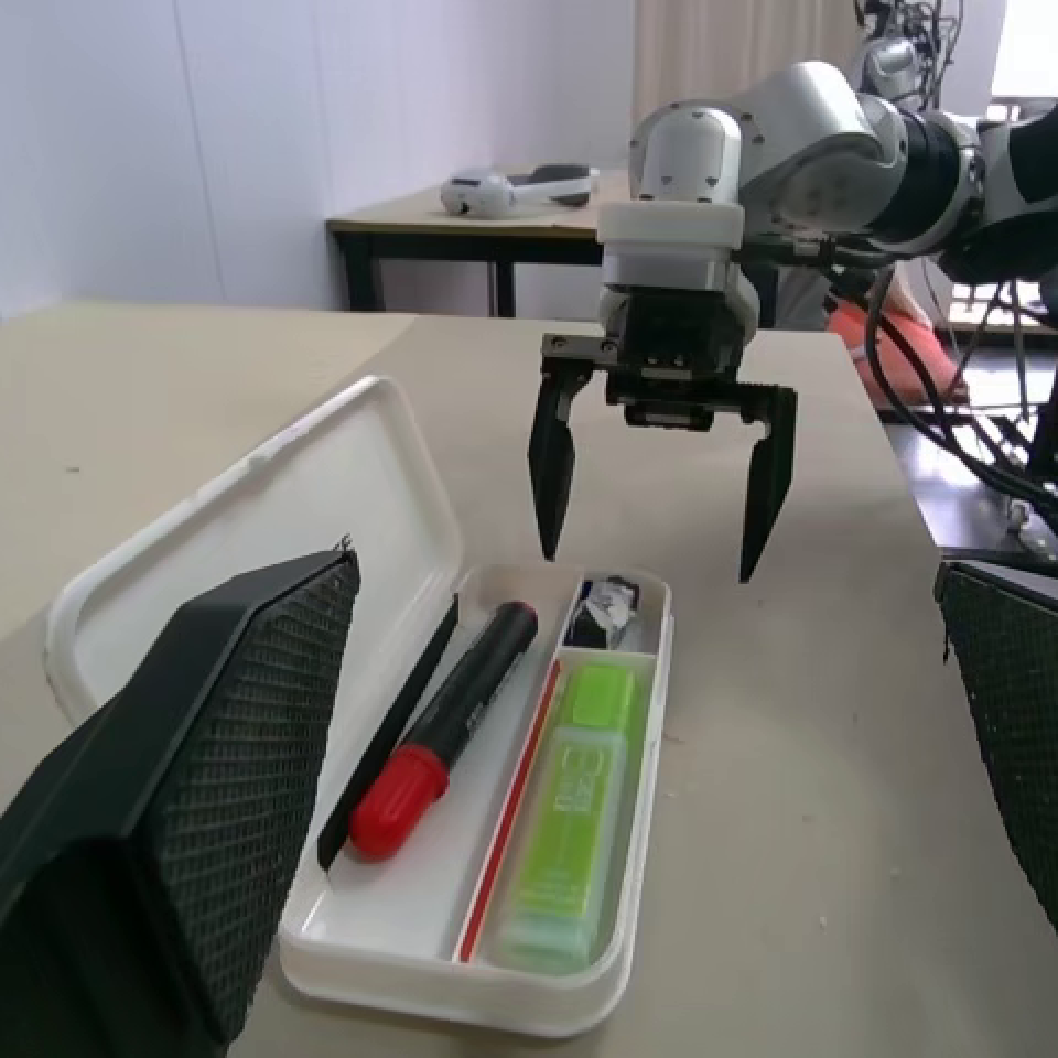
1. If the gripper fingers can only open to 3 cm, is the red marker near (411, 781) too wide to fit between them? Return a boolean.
false
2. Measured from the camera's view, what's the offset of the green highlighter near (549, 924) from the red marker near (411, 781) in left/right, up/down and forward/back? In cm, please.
right: 4.1 cm; down: 2.6 cm; back: 3.3 cm
